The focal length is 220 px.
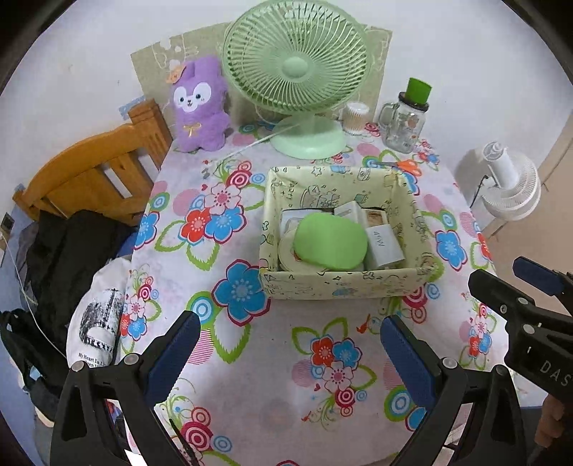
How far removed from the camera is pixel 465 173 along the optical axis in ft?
2.192

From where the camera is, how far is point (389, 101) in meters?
0.447

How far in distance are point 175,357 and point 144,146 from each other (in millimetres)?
600

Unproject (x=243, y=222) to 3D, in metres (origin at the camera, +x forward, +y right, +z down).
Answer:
(0.356, -0.074, -0.046)

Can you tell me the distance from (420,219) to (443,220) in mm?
182

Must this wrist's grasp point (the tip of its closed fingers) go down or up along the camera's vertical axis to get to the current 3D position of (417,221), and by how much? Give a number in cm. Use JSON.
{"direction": "up", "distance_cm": 7.1}

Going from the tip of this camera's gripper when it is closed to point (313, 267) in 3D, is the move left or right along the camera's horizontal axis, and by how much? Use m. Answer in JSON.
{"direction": "right", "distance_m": 0.031}

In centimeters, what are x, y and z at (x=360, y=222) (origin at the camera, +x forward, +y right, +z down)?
(30.5, 10.5, -4.0)

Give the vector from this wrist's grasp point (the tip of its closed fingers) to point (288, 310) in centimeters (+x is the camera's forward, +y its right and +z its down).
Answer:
(16.0, -0.1, 4.7)

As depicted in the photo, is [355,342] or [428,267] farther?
[355,342]

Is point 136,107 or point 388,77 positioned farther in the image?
point 388,77

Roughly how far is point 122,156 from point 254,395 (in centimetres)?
67.3

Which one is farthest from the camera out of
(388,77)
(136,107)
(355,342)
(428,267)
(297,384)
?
(388,77)

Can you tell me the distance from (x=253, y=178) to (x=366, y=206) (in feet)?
0.708

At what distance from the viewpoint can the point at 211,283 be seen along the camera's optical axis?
30.9cm

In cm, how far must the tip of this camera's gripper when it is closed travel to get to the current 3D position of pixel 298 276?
8.0

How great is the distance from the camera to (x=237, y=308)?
0.292 m

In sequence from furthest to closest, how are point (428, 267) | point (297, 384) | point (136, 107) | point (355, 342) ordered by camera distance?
point (136, 107)
point (355, 342)
point (297, 384)
point (428, 267)

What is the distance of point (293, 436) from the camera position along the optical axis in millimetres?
211

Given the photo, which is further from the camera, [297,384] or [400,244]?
[400,244]

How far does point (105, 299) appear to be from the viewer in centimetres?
41.3

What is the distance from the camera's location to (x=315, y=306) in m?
0.292

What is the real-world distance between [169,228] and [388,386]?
1.425ft

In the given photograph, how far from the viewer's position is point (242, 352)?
265mm

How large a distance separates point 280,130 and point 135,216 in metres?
0.656

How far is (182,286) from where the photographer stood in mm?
307

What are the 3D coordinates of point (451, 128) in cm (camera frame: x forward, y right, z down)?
(49.2, 53.6, -40.3)
